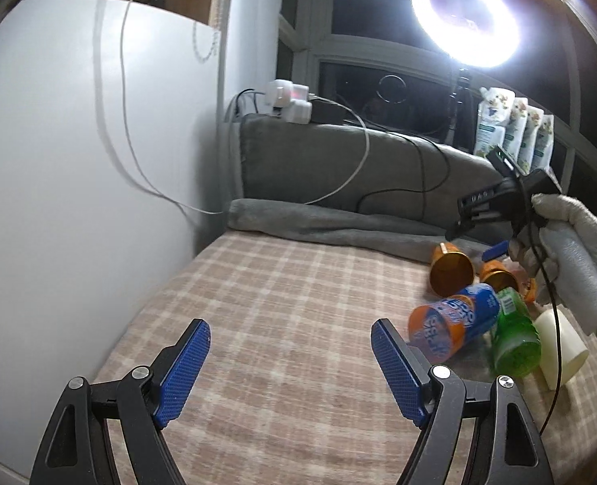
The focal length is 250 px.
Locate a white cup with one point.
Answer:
(572, 349)

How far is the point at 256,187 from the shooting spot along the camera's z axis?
46.7 centimetres

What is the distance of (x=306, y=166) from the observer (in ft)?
1.399

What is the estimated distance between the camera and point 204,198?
446mm

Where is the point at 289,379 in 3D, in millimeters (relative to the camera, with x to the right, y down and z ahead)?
(-8, 123, 199)

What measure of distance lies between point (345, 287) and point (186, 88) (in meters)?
0.387

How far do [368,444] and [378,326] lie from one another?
13.0 centimetres

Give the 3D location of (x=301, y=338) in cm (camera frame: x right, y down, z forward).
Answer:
(0.4, 9.9, 24.5)

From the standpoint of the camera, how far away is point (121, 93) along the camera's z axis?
197 millimetres

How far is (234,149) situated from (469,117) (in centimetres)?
48.2

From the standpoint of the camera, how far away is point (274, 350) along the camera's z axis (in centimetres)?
22.7

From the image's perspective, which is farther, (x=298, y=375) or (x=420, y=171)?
(x=420, y=171)

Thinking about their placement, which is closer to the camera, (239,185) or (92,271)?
(92,271)

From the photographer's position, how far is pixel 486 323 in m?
0.210

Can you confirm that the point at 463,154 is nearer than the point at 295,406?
No

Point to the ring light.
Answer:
(467, 23)

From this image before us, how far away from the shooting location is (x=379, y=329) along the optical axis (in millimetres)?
103

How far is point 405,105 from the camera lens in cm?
97.4

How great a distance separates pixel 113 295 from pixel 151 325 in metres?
0.080
